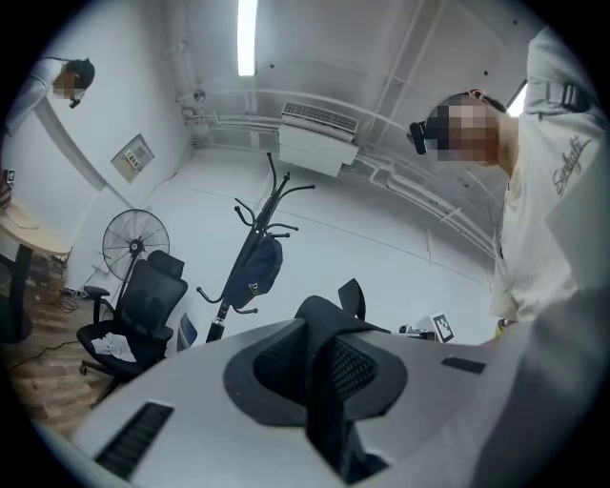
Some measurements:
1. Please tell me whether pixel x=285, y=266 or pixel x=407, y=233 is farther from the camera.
pixel x=407, y=233
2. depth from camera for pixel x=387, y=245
about 1.75 m
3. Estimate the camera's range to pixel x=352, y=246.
about 1.68 m
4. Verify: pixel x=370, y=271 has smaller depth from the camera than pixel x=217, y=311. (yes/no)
no
